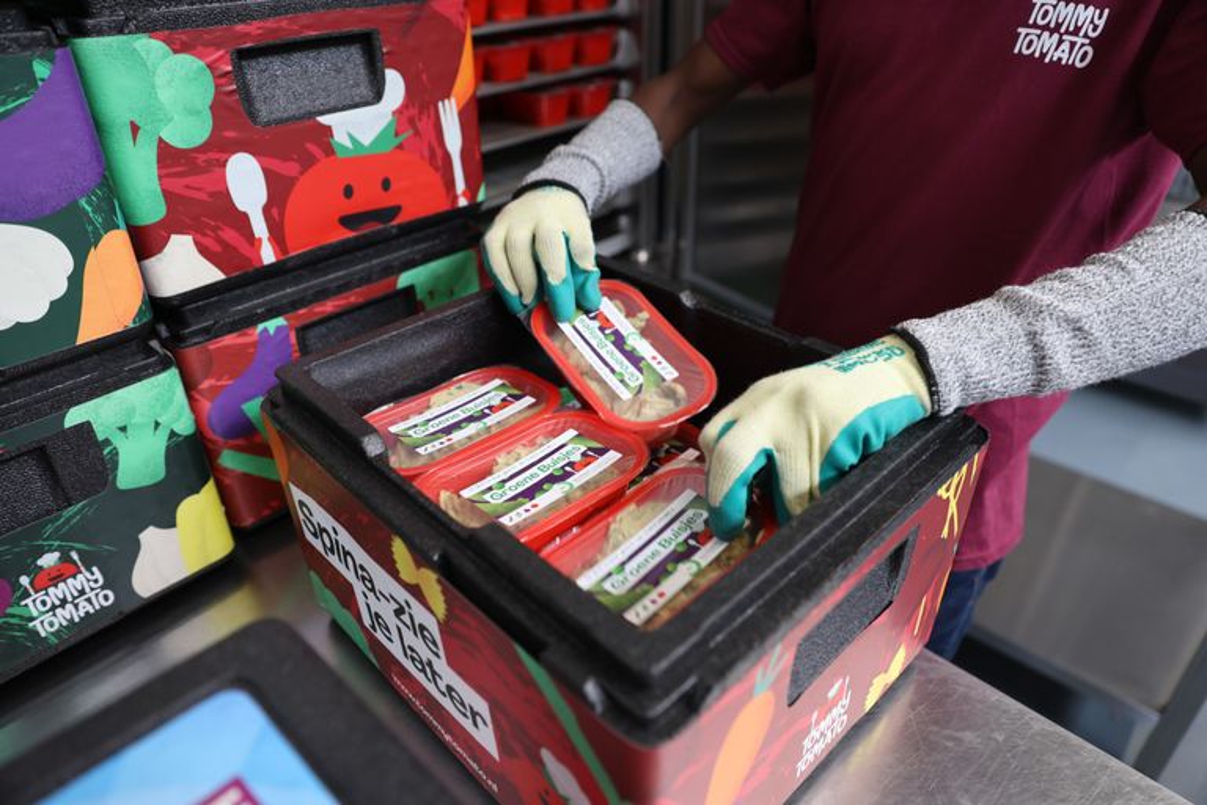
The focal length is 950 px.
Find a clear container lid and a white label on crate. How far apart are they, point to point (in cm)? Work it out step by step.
Clear container lid: at (657, 549), depth: about 65.5 cm
White label on crate: at (396, 620), depth: about 63.4 cm
Gap in the image plane: about 18.1 cm
Depth gap = 65.5 - 63.4 = 2.1 cm
Total distance = sqrt(gap in the image plane^2 + depth gap^2) = sqrt(18.1^2 + 2.1^2) = 18.2 cm
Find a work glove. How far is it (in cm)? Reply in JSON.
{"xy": [810, 428], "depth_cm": 63.7}
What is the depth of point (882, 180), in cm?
95.6
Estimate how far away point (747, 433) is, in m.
0.640
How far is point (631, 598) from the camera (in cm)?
61.4
